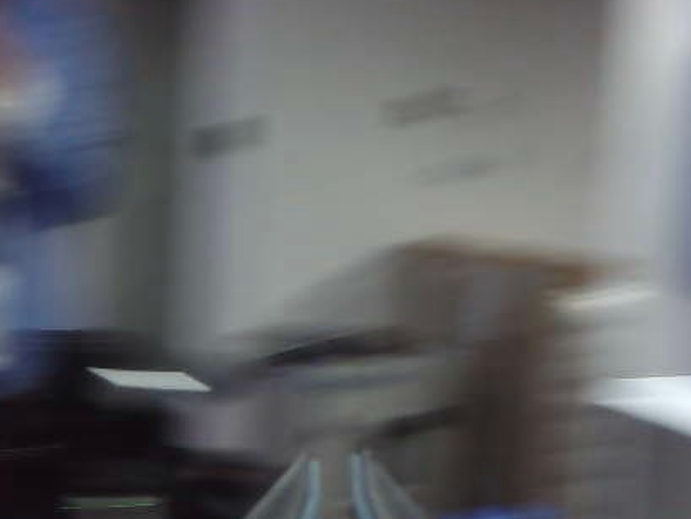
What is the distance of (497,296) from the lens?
6.697ft

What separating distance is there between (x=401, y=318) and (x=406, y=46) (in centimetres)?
77.7

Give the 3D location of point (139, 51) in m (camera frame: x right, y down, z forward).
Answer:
(-0.561, -0.565, 2.085)

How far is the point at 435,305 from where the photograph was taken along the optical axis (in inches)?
85.95

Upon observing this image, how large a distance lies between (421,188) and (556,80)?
49.9 centimetres

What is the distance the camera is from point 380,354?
2.028 metres

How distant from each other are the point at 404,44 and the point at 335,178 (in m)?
0.423

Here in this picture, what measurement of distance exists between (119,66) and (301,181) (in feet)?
1.923

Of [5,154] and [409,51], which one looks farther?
[409,51]

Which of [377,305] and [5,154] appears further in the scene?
[377,305]

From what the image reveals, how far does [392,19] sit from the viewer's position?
7.165 feet

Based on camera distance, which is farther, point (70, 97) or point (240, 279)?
point (240, 279)

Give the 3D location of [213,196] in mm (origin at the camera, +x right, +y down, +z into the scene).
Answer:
(-377, -179, 2182)

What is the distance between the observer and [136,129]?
2124 millimetres

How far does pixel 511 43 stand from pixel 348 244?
738 mm

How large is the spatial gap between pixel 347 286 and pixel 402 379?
0.366 m

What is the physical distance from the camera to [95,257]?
2175 millimetres

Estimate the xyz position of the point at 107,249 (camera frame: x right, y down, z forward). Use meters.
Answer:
(-0.678, -0.029, 2.165)

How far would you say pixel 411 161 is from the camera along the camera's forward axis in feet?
7.262

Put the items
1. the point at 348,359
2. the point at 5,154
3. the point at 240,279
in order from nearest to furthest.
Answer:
the point at 5,154 < the point at 348,359 < the point at 240,279

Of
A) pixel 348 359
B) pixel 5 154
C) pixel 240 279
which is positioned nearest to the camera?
pixel 5 154

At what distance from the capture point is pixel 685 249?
72.3 centimetres

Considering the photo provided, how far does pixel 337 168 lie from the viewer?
219.5 cm
